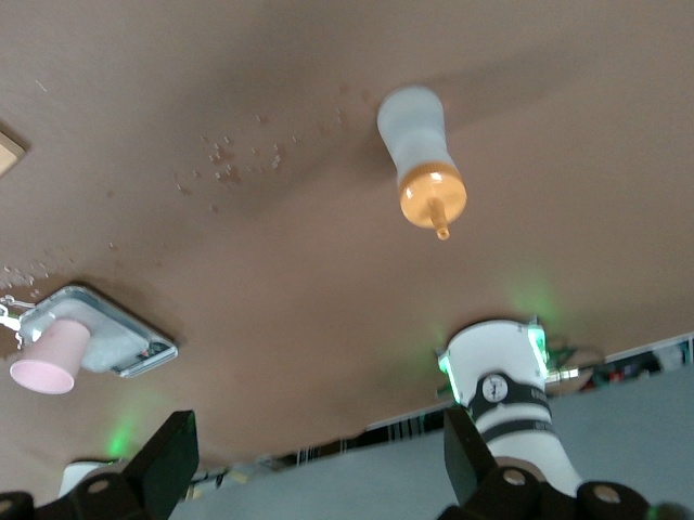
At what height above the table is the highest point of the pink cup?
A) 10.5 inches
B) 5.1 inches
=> B
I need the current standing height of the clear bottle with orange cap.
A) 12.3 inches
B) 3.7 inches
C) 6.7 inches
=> C
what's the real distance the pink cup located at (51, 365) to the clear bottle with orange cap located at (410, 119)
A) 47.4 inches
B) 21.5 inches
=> B
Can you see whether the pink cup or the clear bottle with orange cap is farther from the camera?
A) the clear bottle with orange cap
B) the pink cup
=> B
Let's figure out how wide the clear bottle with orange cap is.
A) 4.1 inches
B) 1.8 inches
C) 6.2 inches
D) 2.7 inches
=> B
